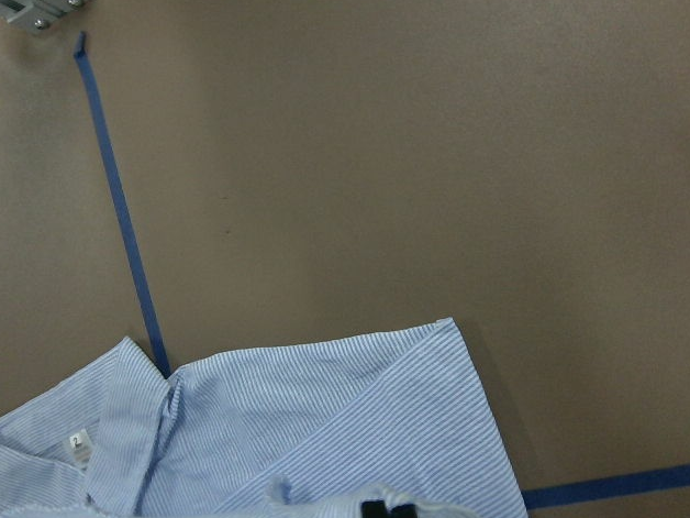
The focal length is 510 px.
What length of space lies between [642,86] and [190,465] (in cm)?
33.1

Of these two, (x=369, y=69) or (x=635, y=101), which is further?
(x=369, y=69)

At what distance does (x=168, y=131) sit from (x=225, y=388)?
16.9cm

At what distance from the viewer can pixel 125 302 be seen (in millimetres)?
343

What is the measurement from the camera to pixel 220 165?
12.45 inches

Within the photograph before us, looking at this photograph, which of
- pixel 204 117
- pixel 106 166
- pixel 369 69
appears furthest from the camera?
pixel 106 166

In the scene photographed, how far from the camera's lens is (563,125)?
0.250m

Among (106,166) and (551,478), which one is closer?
(551,478)

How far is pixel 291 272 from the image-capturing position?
0.988 ft

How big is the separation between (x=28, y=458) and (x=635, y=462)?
0.391 m

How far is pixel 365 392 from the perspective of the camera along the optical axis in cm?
28.6

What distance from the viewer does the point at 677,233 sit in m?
0.236

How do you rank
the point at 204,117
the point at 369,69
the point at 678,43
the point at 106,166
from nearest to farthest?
the point at 678,43 → the point at 369,69 → the point at 204,117 → the point at 106,166

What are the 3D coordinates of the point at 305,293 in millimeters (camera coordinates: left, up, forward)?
(23, -20, 298)

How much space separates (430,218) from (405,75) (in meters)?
0.080

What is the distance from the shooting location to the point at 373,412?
283 millimetres

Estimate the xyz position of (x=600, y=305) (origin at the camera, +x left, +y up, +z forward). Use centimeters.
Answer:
(-12.3, -2.2, 24.5)

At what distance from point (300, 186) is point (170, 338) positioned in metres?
0.132

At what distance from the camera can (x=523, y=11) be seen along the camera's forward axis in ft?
0.848

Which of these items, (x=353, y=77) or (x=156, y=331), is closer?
(x=353, y=77)

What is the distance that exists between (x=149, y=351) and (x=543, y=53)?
0.962 feet

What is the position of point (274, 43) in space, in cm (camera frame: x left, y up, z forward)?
(4.3, 13.0, 30.5)

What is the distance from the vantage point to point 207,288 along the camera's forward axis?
0.321 m
